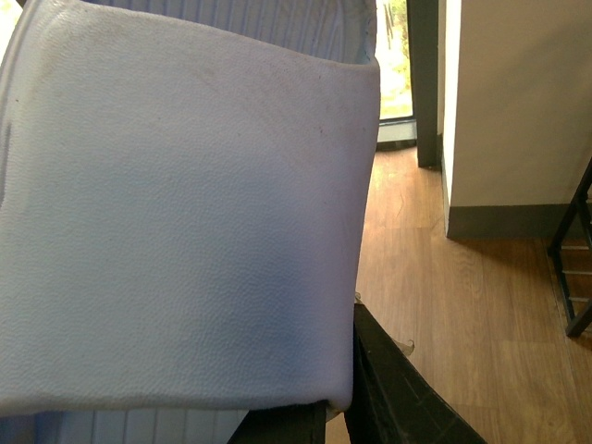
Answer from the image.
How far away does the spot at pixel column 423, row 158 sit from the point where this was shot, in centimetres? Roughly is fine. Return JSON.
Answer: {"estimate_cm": 100}
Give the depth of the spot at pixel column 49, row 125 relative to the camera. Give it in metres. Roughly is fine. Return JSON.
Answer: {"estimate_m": 0.07}
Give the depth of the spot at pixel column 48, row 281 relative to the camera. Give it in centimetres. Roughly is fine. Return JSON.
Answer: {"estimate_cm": 6}
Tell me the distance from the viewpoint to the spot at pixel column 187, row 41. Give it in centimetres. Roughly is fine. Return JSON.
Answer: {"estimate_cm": 7}
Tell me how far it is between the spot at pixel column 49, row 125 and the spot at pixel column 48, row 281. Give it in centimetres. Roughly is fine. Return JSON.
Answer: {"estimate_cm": 3}
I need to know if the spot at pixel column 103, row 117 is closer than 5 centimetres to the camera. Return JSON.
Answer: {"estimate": false}
